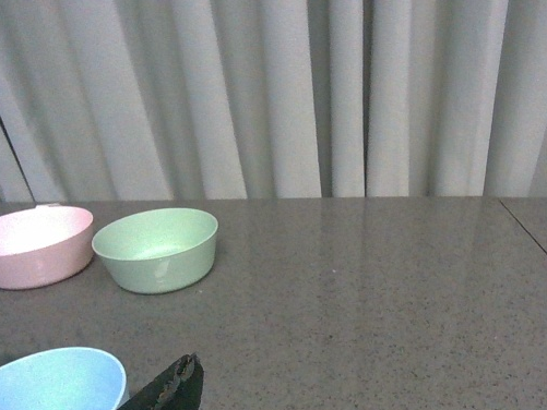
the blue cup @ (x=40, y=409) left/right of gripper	left
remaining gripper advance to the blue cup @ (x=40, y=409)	0.080 m
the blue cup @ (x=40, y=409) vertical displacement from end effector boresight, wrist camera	0.107 m down
